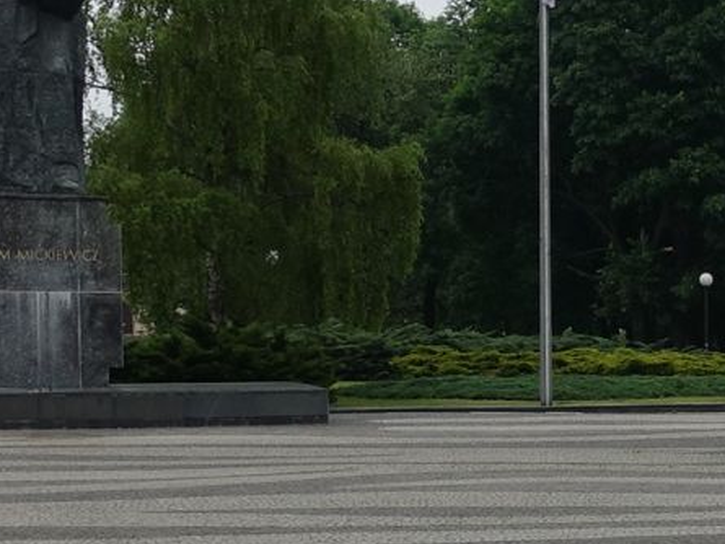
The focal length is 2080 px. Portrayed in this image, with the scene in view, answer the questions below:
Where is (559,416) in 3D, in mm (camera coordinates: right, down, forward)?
(2874, 2095, 30486)

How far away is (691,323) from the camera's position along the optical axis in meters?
53.9

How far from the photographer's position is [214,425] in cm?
2592

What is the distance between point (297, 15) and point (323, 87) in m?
1.60

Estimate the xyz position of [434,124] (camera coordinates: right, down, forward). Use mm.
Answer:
(1991, -4093, 57727)

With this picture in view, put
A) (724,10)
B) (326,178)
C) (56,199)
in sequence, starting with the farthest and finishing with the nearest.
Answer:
(724,10) > (326,178) > (56,199)

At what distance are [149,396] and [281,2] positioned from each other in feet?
54.3

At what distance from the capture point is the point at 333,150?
4088 cm

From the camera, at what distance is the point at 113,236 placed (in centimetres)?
2577

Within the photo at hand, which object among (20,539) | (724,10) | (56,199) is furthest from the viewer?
(724,10)

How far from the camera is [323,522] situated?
1445cm

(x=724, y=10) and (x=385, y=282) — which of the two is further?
(x=724, y=10)

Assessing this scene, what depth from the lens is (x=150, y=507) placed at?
607 inches

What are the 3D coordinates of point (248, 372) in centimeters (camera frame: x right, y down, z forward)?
(-159, 140, 2945)

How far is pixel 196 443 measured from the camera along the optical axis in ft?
74.4

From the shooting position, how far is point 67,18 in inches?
1017

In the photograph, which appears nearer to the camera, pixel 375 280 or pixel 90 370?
pixel 90 370

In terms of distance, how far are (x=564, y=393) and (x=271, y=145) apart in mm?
9920

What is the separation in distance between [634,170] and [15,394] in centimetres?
3052

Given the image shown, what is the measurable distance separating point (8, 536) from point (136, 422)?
1229 centimetres

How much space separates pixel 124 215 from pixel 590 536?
2644 cm

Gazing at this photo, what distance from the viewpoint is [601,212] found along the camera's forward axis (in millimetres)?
56157
